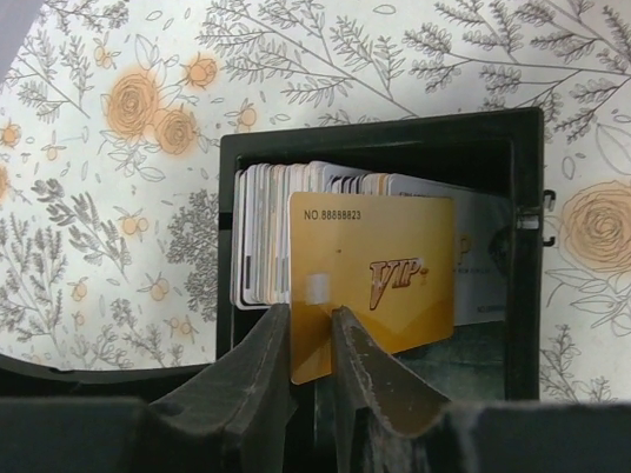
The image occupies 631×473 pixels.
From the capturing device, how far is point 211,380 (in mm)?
88

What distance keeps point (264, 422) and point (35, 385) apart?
138 millimetres

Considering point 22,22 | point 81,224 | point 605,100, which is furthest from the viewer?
point 22,22

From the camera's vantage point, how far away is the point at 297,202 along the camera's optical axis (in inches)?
5.30

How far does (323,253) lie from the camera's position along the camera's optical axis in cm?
14.1

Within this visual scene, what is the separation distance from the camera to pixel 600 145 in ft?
0.72

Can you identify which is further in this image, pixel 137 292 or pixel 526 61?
pixel 137 292

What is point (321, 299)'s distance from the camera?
5.53 inches

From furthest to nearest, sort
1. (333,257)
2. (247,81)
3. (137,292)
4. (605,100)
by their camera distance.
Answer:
(137,292), (247,81), (605,100), (333,257)

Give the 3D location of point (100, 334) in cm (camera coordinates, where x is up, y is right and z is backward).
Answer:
(-6.5, -14.1, -33.1)

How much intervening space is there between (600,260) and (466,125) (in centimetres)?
9.9

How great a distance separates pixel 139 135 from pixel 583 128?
24.9 centimetres

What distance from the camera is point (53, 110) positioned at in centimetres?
35.5

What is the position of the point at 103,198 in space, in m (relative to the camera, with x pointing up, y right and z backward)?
(0.025, -0.139, -0.333)

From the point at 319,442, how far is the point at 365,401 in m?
0.20

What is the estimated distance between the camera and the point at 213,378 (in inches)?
3.49

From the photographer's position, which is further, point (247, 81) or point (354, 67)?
point (247, 81)

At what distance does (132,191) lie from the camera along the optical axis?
12.70 inches

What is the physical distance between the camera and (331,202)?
0.14 metres

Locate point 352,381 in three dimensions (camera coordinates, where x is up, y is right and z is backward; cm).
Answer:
(-2.5, 0.6, -8.8)

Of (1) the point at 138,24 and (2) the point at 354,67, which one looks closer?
(2) the point at 354,67

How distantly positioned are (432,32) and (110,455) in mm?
256

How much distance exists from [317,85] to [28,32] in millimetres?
240
